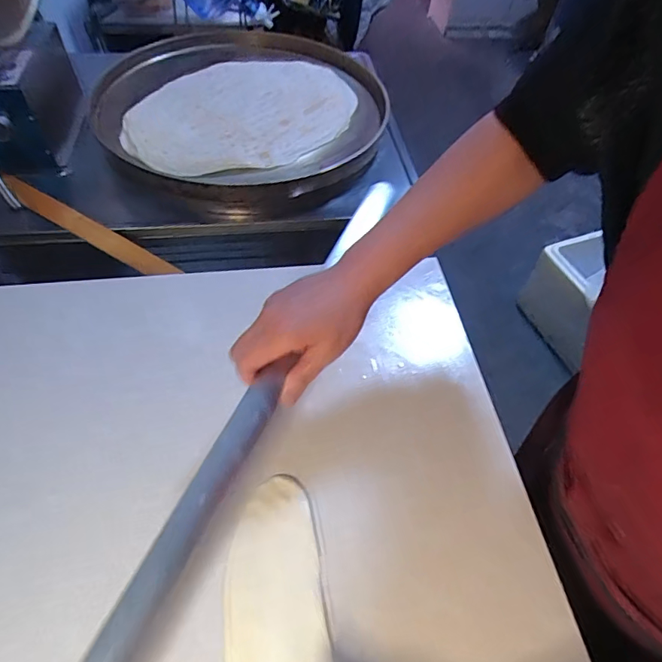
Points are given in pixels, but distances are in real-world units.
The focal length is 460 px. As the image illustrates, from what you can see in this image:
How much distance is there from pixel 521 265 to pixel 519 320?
353mm

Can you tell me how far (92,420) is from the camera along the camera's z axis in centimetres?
48.2

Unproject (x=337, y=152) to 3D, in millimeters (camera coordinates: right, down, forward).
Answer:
(12, -346, 901)

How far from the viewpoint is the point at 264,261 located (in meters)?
0.875

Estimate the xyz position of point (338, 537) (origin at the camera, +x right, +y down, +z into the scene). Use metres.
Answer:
(0.007, 0.190, 0.421)

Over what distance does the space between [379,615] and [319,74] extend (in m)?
1.094

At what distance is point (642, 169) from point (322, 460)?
0.354 m

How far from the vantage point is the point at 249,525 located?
0.418 meters

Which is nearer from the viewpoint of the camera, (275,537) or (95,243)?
(275,537)

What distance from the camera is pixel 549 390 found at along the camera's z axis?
1.545 m

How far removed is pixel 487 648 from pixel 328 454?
0.206m

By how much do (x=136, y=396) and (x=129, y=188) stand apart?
0.450 meters

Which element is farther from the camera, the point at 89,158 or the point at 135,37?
the point at 135,37

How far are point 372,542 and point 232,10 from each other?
1900 mm

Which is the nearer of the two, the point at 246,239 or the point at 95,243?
the point at 95,243

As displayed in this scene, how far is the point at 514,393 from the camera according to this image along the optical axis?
1581 millimetres

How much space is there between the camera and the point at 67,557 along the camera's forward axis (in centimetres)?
39.7

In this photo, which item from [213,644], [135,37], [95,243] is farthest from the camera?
[135,37]

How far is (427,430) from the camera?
1.554 ft

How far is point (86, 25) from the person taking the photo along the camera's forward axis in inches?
54.52

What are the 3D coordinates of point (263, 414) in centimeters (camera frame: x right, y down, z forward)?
(-5.6, 7.0, 38.2)

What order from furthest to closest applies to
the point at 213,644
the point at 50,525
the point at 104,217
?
1. the point at 104,217
2. the point at 50,525
3. the point at 213,644

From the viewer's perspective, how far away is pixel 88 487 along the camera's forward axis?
1.429 feet
